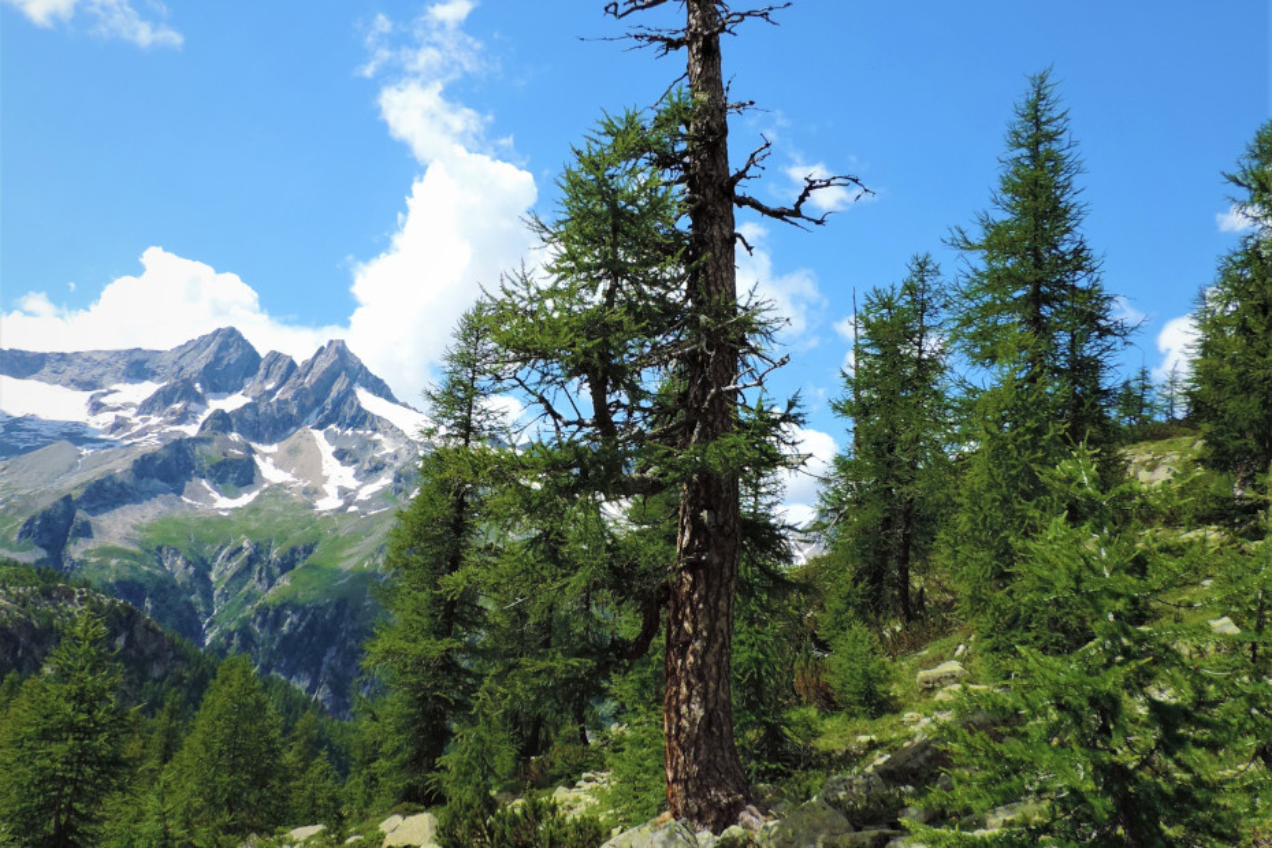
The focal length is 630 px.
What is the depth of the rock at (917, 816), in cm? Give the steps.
Opposite edges: (898, 819), (936, 813)
True size ≈ 35.1 cm
Size in pixels = √((936 - 898)² + (819 - 813)²) = 38 px
Depth = focal length × true size / size in pixels = 630 × 35.1 / 38 = 581.9 cm
